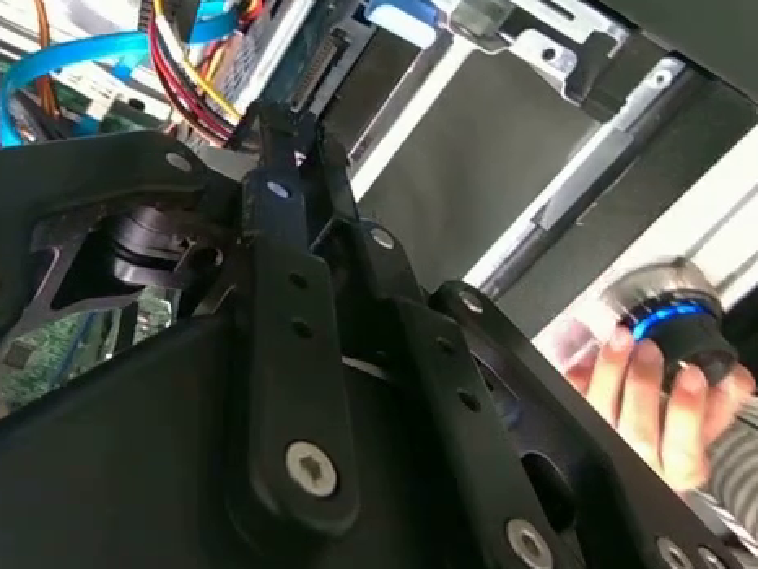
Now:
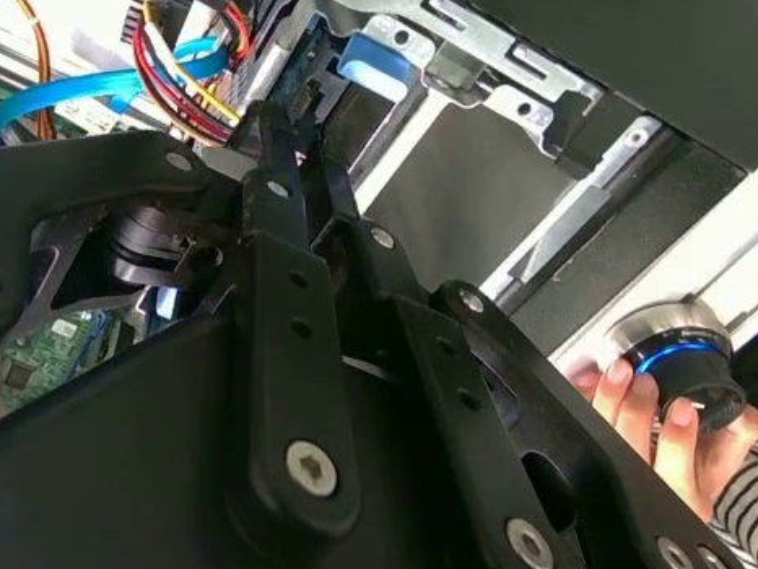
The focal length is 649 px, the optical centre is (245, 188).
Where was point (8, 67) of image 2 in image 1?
[5, 38]
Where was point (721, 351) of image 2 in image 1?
[712, 313]
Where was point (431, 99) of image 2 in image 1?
[456, 46]
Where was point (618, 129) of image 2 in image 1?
[643, 70]
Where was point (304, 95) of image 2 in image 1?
[328, 45]
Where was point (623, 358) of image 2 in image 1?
[622, 324]
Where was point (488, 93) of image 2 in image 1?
[510, 42]
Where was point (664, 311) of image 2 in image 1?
[655, 274]
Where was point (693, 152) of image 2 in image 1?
[717, 91]
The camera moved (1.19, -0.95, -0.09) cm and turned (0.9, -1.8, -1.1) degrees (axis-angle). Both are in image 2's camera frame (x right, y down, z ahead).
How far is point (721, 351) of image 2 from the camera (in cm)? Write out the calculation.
Same point in image 1: (712, 313)
Lens distortion: too large to triangulate
Depth by eye ~ 37.0 cm
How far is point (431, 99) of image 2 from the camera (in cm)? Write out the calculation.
Same point in image 1: (456, 46)
Lens distortion: small
Without the rotation = (456, 46) rotated by (-0.9, 1.8, 1.1) degrees = (481, 59)
Parallax in x = 481 - 431 = 50 px
Pixels from centre = 481 - 245 = 236 px
Depth = (focal length * move right - pixels from centre * move ahead) / parallax = (649 * 1.19 - 236 * (-0.09)) / 50 = (772.31 - (-21.24)) / 50 = 793.55 / 50 = 15.9 cm
